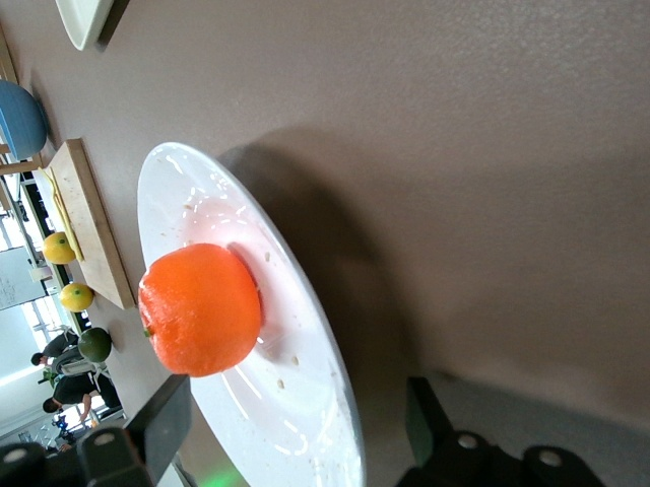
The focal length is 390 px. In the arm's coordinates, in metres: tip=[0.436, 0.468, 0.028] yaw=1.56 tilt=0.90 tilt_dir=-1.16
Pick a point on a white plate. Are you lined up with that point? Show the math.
White plate: at (280, 411)
Spot straight below the gripper: (353, 354)
Gap right in the picture ~ -0.051 m
Gap up in the picture ~ -0.071 m
Picture right, in the arm's axes = (cos(yaw), sin(yaw)) = (cos(1.56), sin(1.56)) = (0.011, 1.000)
Picture up, in the arm's axes = (-sin(yaw), cos(yaw)) = (-1.000, 0.011)
Move = gap right * picture right + gap up * picture up = -0.051 * (0.011, 1.000) + (-0.071) * (-1.000, 0.011) = (0.070, -0.052) m
Goal = tip + move = (0.436, 0.468) + (0.070, -0.052) = (0.506, 0.416) m
Length of the move = sqrt(0.070**2 + (-0.052)**2) = 0.087 m
Lined up (within 0.02 m)? 0.087 >= 0.02, so no
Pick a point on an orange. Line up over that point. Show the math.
Orange: at (199, 306)
Spot straight below the gripper: (353, 354)
Gap right in the picture ~ -0.065 m
Gap up in the picture ~ 0.014 m
Picture right, in the arm's axes = (cos(yaw), sin(yaw)) = (cos(1.56), sin(1.56)) = (0.011, 1.000)
Picture up, in the arm's axes = (-sin(yaw), cos(yaw)) = (-1.000, 0.011)
Move = gap right * picture right + gap up * picture up = -0.065 * (0.011, 1.000) + 0.014 * (-1.000, 0.011) = (-0.015, -0.065) m
Goal = tip + move = (0.436, 0.468) + (-0.015, -0.065) = (0.421, 0.403) m
Length of the move = sqrt((-0.015)**2 + (-0.065)**2) = 0.067 m
Lined up before moving (within 0.02 m)? 0.067 >= 0.02, so no
